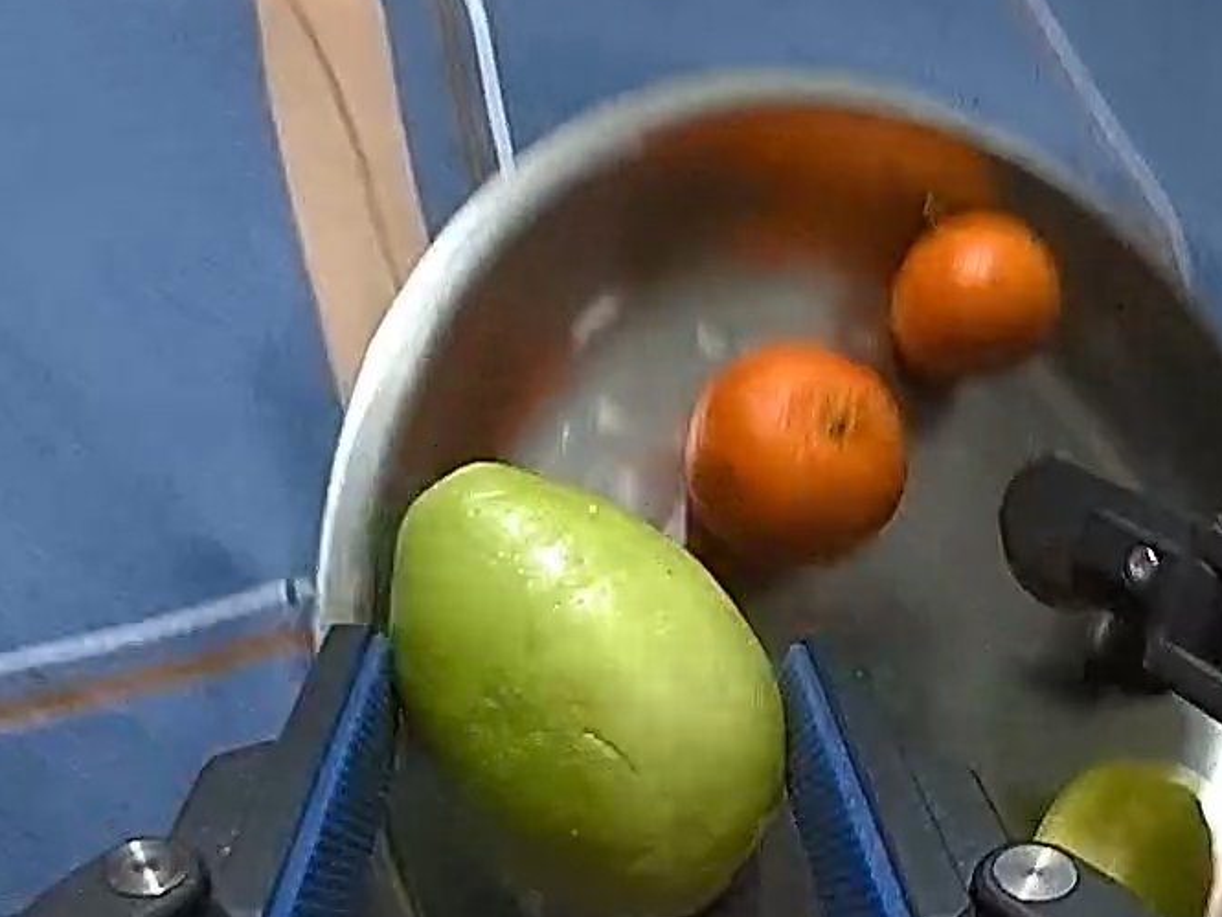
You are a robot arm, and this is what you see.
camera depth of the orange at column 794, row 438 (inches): 7.3
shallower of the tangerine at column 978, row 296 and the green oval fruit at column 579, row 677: green oval fruit
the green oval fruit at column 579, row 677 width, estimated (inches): 1.3
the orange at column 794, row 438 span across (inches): 1.5
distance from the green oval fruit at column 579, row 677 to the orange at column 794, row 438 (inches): 3.7
